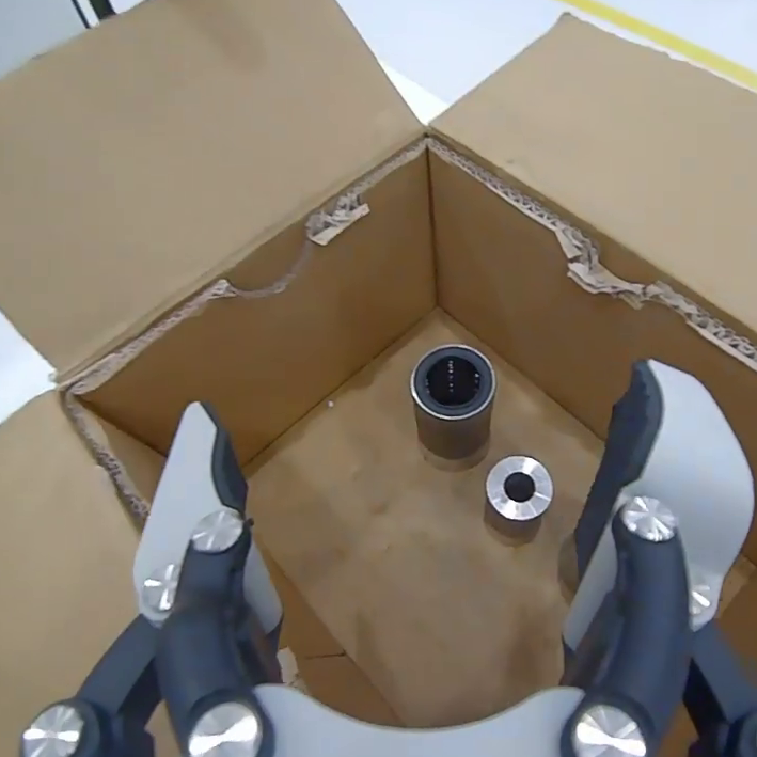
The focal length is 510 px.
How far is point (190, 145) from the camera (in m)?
0.232
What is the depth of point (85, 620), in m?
0.173
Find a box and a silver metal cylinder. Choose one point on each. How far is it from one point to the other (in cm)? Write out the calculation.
Box: at (204, 200), depth: about 23.6 cm
Silver metal cylinder: at (455, 379), depth: about 32.3 cm
Gap across the image: about 14.5 cm
Depth gap = 32.3 - 23.6 = 8.7 cm
Straight-line distance = sqrt(gap across the image^2 + depth gap^2) = sqrt(14.5^2 + 8.7^2) = 16.9 cm
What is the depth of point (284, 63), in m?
0.248
